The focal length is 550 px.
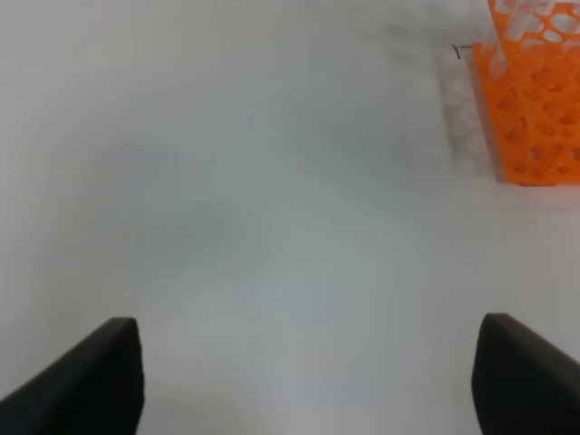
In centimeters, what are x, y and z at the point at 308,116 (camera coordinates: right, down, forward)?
(1.2, -9.2, 48.5)

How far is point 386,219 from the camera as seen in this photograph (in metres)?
0.428

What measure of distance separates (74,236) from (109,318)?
75 mm

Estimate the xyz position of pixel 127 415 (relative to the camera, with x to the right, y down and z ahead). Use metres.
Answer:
(-0.034, 0.040, 0.114)

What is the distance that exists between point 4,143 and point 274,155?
0.725 ft

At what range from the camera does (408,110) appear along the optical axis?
496mm

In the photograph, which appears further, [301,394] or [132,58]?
[132,58]

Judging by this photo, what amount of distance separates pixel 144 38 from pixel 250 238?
9.88 inches

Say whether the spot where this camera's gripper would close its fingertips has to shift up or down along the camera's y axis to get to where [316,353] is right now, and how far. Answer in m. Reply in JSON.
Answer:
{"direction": "down", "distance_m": 0.058}

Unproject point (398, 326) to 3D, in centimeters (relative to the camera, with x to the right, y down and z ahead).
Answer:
(7.1, 7.3, 37.7)

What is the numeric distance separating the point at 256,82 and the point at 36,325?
0.906ft

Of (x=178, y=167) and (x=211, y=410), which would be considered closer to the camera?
(x=211, y=410)

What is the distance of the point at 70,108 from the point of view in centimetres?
47.9

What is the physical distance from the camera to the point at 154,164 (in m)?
0.448

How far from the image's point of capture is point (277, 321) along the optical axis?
0.375 metres

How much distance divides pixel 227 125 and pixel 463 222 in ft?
0.695

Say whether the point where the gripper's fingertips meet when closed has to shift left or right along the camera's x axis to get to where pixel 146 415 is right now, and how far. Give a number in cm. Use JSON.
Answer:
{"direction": "left", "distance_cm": 9.4}

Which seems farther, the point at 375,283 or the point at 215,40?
the point at 215,40

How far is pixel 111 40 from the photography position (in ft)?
1.738

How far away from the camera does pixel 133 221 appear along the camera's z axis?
1.365 ft

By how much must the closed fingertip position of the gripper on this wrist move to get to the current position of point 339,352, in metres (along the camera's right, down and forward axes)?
(0.026, 0.057, 0.241)

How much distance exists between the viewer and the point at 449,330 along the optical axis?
0.378 m

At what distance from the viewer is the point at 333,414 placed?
1.120ft

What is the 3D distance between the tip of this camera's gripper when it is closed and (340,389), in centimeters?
24.1

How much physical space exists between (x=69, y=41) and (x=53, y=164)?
0.152 metres
